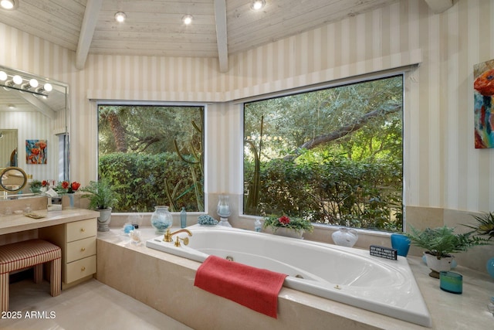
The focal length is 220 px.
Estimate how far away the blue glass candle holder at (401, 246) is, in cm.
196.0
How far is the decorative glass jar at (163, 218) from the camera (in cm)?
269.5
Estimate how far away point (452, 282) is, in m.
1.44
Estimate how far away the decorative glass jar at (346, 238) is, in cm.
221.9
